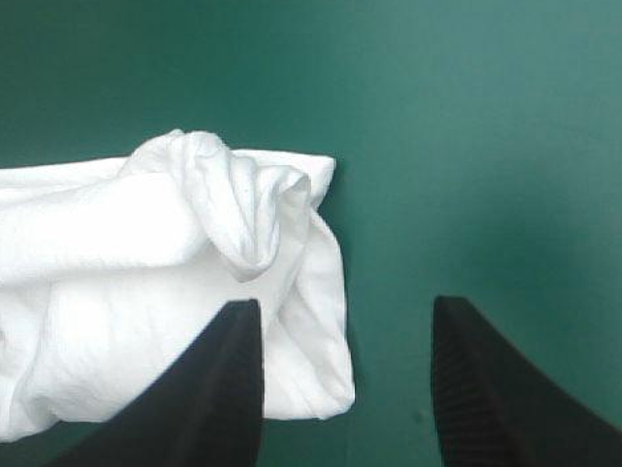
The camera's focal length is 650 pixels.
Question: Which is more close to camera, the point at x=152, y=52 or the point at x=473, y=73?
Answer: The point at x=473, y=73.

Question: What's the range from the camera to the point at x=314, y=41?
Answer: Around 29.0 centimeters.

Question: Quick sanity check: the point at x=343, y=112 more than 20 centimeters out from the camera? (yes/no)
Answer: Yes.

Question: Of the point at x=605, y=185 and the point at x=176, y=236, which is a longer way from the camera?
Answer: The point at x=176, y=236.

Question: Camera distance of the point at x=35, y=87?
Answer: Around 33.7 centimeters.

